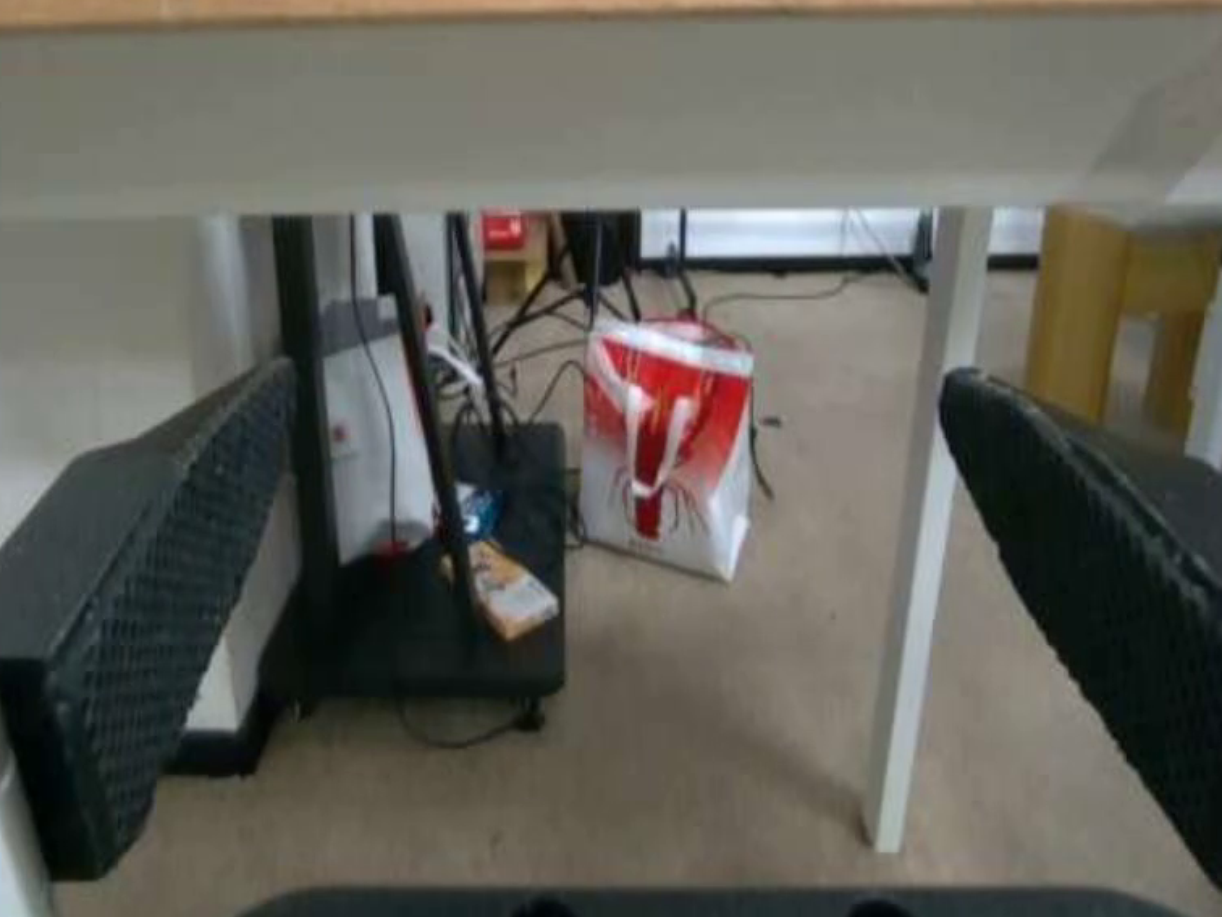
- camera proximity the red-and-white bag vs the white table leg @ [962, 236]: The white table leg.
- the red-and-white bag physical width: 29 cm.
